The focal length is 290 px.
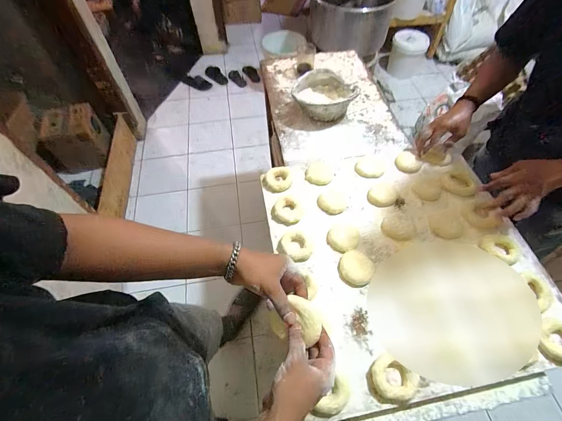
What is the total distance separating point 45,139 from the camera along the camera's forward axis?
1.883m

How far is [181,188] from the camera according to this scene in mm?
1900

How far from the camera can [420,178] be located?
30.62 inches

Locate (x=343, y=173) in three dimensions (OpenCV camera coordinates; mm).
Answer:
(174, -103, 797)

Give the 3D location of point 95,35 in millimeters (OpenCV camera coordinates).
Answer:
(-1286, -1221, 2012)

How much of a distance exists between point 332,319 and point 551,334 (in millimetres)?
433

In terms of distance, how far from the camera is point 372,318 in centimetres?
58.9

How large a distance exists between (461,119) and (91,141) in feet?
6.995

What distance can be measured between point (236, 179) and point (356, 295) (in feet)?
4.711

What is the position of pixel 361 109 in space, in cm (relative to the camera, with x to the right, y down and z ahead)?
(28.1, -35.2, 99.7)

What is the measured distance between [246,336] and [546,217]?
3.998ft

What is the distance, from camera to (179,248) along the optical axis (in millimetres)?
404

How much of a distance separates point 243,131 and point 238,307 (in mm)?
1324

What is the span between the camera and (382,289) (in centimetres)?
62.0

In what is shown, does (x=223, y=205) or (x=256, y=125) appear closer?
(x=223, y=205)

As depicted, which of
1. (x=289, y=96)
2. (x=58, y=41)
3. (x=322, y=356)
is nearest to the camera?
(x=322, y=356)

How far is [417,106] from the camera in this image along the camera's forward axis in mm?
2455

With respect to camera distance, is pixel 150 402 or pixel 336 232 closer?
pixel 150 402

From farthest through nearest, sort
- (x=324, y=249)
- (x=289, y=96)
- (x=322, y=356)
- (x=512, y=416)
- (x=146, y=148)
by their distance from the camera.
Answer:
(x=146, y=148) → (x=512, y=416) → (x=289, y=96) → (x=324, y=249) → (x=322, y=356)

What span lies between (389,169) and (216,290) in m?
1.035

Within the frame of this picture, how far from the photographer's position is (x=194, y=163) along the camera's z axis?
2020 mm

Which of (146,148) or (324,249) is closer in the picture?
(324,249)

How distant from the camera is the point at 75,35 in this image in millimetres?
1495
